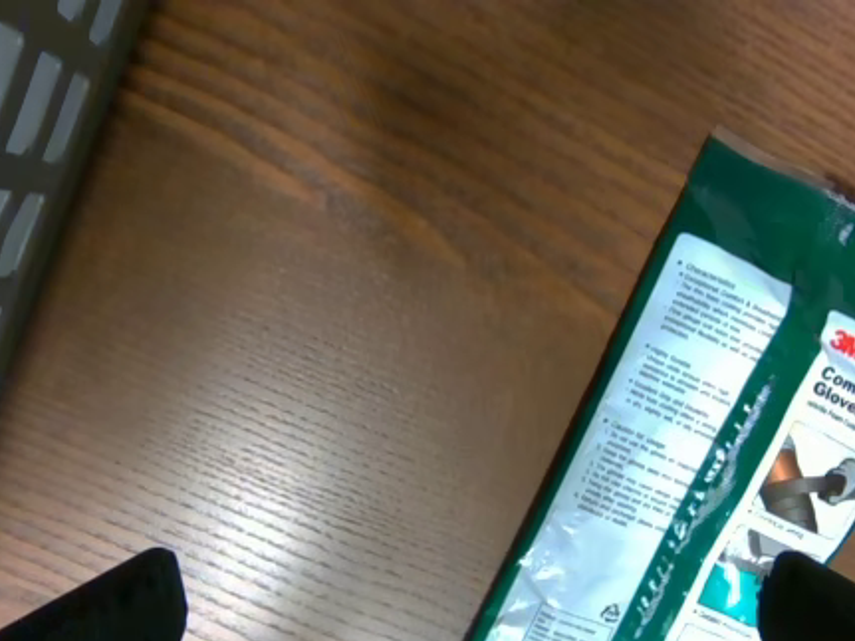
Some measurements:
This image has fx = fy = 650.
Going 400 millimetres along the direction the fingers point: short of the teal pack at <800, 314> still? True or false?

False.

lateral delta fingertips to the teal pack at <800, 314>
Use mm. No need to be exact. Number only. Count right as positive.

133

